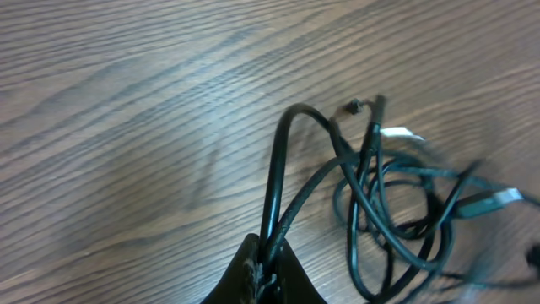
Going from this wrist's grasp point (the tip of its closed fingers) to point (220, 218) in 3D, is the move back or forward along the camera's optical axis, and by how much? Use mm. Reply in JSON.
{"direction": "forward", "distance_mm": 129}

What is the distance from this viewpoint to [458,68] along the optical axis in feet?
0.984

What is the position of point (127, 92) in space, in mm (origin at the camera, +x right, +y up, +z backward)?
(-107, 45, -204)

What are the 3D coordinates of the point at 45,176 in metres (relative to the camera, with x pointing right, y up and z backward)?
(-0.156, -0.017, -0.189)

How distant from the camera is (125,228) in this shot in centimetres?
20.3

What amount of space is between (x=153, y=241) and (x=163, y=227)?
0.013 m

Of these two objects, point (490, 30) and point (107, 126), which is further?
point (490, 30)

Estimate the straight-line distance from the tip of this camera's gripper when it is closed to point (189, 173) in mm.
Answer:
138

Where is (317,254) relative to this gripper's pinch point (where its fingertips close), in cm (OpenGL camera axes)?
(4.4, -5.9, -15.5)

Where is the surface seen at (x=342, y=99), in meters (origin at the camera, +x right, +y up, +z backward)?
(0.068, 0.050, -0.257)

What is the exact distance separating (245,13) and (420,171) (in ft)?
0.750

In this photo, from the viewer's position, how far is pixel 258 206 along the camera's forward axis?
0.234 m

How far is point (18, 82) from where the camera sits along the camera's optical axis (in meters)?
0.184

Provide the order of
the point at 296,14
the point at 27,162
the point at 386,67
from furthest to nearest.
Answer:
the point at 386,67 > the point at 296,14 > the point at 27,162

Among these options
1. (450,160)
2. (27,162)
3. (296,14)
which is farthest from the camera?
(450,160)

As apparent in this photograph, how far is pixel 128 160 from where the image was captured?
0.669 ft

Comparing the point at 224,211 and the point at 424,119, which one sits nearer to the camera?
the point at 224,211

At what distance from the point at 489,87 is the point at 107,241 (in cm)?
41.6

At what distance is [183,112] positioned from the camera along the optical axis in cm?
21.6

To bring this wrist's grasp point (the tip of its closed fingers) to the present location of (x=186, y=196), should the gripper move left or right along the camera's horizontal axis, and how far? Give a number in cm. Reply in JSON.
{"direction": "left", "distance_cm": 6.6}

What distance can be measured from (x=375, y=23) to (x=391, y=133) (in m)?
0.110

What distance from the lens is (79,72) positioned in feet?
0.639

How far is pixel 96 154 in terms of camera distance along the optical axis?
0.198 m

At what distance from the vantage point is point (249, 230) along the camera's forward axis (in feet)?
0.758

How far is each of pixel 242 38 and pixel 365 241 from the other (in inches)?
8.56

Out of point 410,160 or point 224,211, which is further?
point 410,160

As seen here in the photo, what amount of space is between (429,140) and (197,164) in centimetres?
23.8
